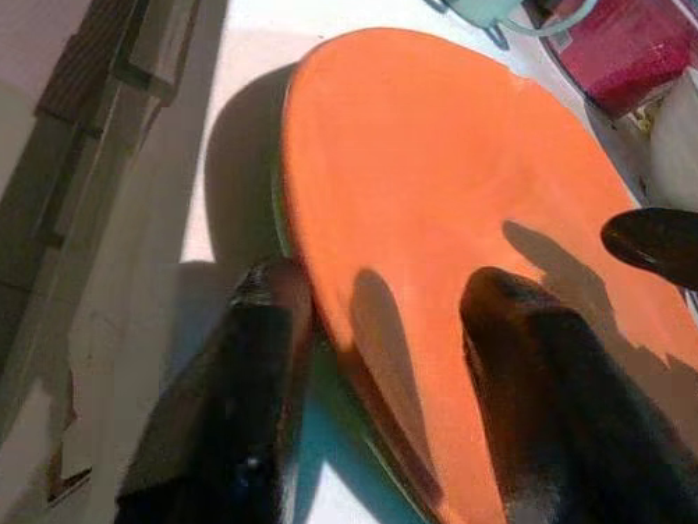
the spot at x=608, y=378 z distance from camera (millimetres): 67
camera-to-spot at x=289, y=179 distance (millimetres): 127
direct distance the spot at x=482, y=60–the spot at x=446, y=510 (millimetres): 179
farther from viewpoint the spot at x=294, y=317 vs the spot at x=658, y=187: spot at x=658, y=187
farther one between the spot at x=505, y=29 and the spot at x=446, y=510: spot at x=505, y=29
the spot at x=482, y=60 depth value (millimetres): 225
